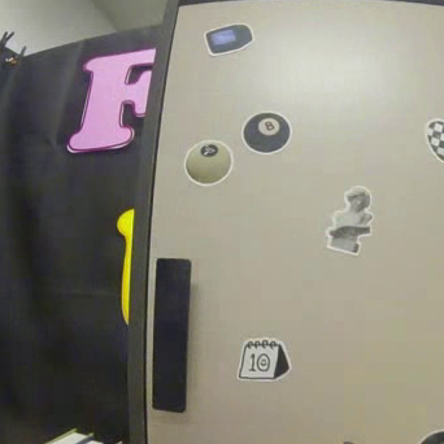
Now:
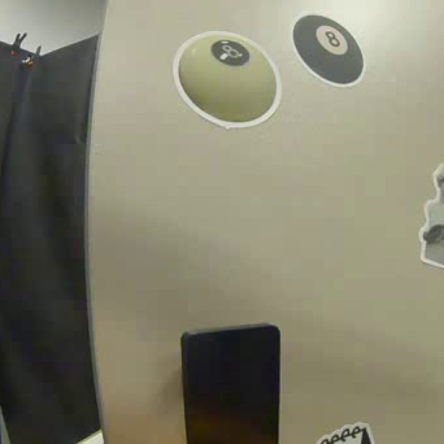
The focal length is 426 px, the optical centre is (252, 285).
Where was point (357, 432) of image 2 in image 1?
[277, 351]
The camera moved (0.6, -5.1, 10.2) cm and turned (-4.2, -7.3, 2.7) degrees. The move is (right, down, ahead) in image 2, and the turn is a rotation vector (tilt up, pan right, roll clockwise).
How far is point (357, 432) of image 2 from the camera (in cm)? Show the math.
Same point in image 1: (277, 351)
Lens distortion: too large to triangulate
Depth ≈ 18.6 cm
